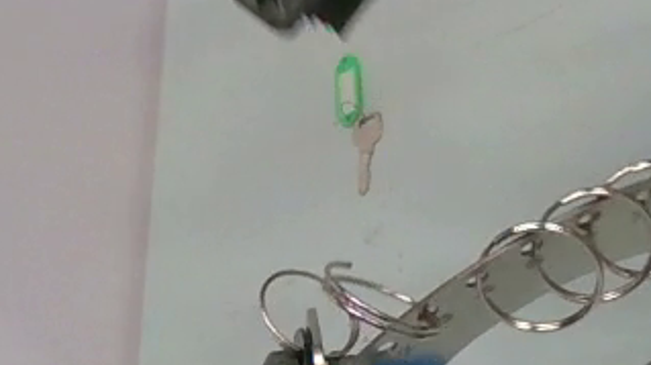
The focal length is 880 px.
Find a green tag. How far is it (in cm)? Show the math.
Location: (349, 72)
Endpoints: (349, 54), (349, 127)
Apparent size = 127 - 54 = 73 px
True size ≈ 5.0 cm
Distance = focal length × true size / apparent size = 880 × 5.0 / 73 = 60.3 cm
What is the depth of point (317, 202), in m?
0.59
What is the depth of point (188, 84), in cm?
72.4
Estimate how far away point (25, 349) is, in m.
0.68
